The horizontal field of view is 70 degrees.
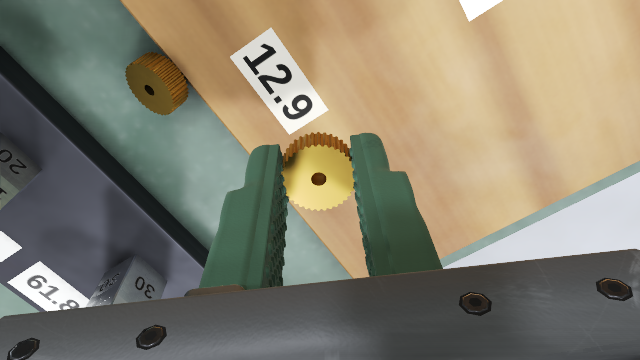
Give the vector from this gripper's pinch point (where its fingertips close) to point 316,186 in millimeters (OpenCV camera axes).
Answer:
(0, 8, -7)

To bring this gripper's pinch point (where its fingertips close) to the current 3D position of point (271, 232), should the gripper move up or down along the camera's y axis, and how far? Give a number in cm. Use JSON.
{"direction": "down", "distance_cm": 2.0}

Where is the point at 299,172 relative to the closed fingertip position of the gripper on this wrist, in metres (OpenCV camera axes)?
(-0.006, 0.003, -0.010)

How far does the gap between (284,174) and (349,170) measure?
0.072 feet

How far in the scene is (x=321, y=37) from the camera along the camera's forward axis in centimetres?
19.3

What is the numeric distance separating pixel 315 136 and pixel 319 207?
0.025m

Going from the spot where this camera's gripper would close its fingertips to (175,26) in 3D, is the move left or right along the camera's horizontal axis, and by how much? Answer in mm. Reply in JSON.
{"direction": "left", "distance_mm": 59}

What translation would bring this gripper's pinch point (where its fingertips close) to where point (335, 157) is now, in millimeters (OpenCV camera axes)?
(6, -2, -12)

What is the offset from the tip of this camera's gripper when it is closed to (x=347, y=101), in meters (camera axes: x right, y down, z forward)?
(0.013, -0.030, 0.043)

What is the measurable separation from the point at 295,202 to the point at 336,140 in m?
0.026

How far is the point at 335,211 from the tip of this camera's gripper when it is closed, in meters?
0.077

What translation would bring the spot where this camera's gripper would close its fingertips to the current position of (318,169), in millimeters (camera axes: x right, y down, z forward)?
(0, 2, -10)

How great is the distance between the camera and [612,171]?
22.9 cm

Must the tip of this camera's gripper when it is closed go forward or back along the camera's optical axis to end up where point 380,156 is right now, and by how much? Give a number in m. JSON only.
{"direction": "back", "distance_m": 0.022}

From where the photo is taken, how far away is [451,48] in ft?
0.644

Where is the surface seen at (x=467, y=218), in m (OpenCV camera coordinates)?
(0.078, 0.020, 0.242)

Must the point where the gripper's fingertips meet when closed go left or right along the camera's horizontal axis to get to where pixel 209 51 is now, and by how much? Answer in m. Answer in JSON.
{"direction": "left", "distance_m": 0.046}

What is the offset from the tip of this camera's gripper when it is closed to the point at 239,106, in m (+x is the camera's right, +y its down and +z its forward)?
(-0.036, -0.027, 0.043)

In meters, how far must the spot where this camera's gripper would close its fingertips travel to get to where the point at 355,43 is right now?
0.062

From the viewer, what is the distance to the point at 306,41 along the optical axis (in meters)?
0.193
